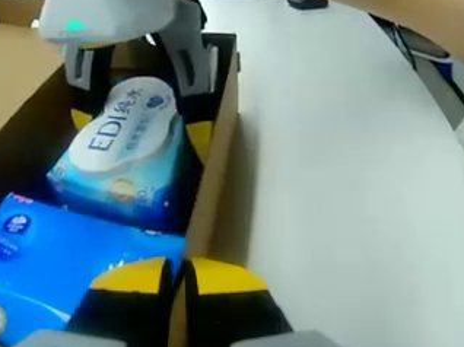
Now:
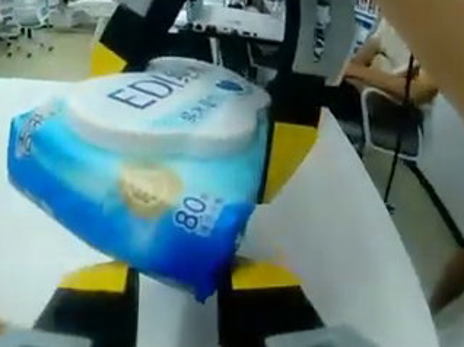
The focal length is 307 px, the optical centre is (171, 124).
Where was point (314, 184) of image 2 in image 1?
[346, 39]
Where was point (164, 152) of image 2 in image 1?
moved
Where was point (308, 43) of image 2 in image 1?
moved
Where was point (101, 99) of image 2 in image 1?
moved
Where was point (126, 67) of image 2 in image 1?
moved
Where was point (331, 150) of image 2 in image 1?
[357, 25]
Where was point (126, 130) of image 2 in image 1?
moved
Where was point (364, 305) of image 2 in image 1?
[384, 89]
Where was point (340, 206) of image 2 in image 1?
[364, 49]
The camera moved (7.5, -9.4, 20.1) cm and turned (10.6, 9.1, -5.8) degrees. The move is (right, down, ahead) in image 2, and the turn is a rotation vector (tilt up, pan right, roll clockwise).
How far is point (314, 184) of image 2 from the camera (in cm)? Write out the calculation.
In image 1: (346, 39)
Lens distortion: too large to triangulate
Depth ≈ 30.2 cm
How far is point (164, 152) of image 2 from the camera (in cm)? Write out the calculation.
In image 1: it moved, so can't triangulate
Depth ≈ 9.8 cm
